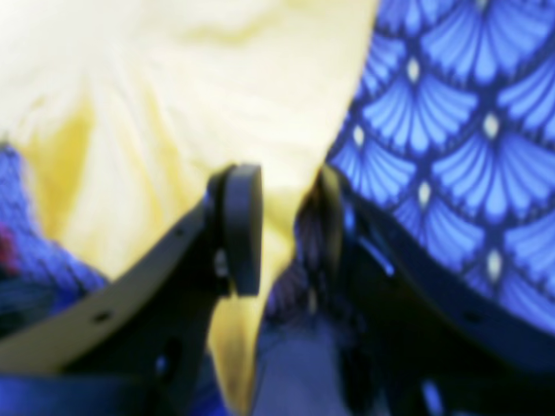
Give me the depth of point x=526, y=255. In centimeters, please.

About 8.9 cm.

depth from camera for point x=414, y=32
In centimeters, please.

About 10.7 cm.

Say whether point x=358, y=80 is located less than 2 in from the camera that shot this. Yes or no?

No.

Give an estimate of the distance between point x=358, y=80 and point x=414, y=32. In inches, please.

About 0.9 in.

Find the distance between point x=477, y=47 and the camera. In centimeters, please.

About 9.7 cm.

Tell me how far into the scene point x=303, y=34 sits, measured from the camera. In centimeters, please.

About 13.0 cm.

